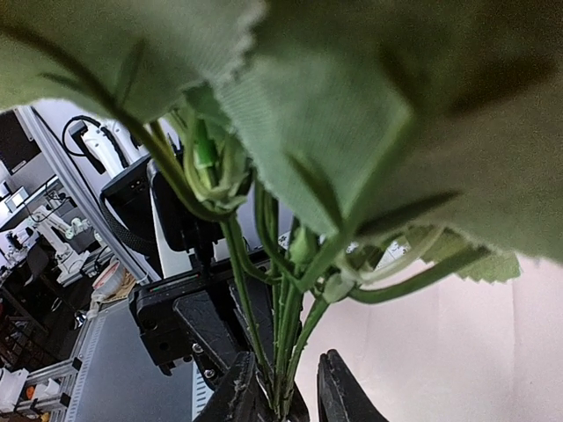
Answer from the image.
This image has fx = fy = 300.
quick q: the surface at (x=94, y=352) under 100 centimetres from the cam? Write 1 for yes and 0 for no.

1

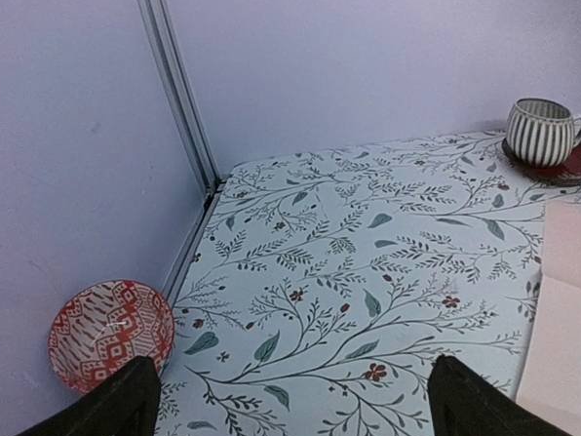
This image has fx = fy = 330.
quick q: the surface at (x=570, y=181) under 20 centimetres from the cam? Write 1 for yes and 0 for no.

0

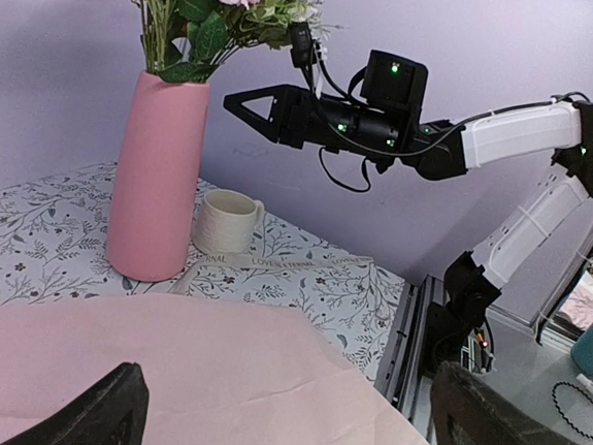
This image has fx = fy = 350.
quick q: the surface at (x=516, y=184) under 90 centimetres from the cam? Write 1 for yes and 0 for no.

1

